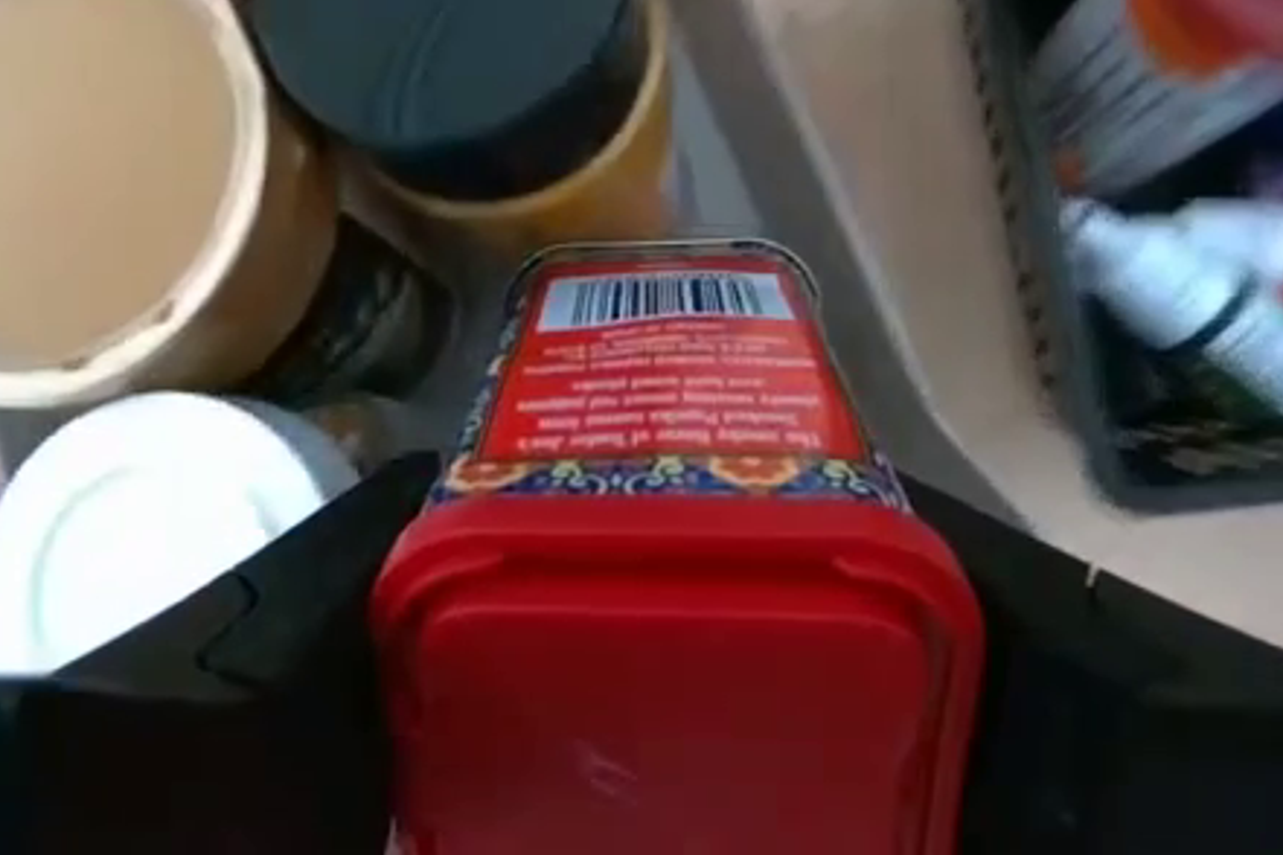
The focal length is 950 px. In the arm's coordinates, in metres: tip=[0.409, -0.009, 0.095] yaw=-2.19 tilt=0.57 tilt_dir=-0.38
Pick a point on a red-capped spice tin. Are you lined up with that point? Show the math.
Red-capped spice tin: at (676, 609)
Where the gripper would land: (638, 503)
Offset right in the image: about 0.006 m
Offset up in the image: about -0.010 m
Image right, in the arm's axes = (cos(yaw), sin(yaw)) = (cos(-2.19), sin(-2.19)) = (-0.580, -0.814)
Image up, in the arm's axes = (-sin(yaw), cos(yaw)) = (0.814, -0.580)
Move = offset right * image right + offset up * image up = 0.006 * (-0.580, -0.814) + (-0.010) * (0.814, -0.580) = (-0.012, 0.001) m
Target = tip + move = (0.409, -0.009) + (-0.012, 0.001) = (0.397, -0.008) m
Distance to move = sqrt((-0.012)^2 + 0.001^2) = 0.012 m
Lined up (within 0.02 m)? 0.012 < 0.02, so yes
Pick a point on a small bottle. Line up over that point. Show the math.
Small bottle: at (1179, 298)
Where the gripper would land: (638, 503)
Offset right in the image: about 0.091 m
Offset up in the image: about 0.036 m
Image right, in the arm's axes = (cos(yaw), sin(yaw)) = (cos(-2.19), sin(-2.19)) = (-0.580, -0.814)
Image up, in the arm's axes = (-sin(yaw), cos(yaw)) = (0.814, -0.580)
Move = offset right * image right + offset up * image up = 0.091 * (-0.580, -0.814) + 0.036 * (0.814, -0.580) = (-0.023, -0.095) m
Target = tip + move = (0.409, -0.009) + (-0.023, -0.095) = (0.386, -0.104) m
Distance to move = sqrt((-0.023)^2 + (-0.095)^2) = 0.098 m
Already lined up (within 0.02 m)? 0.098 >= 0.02, so no
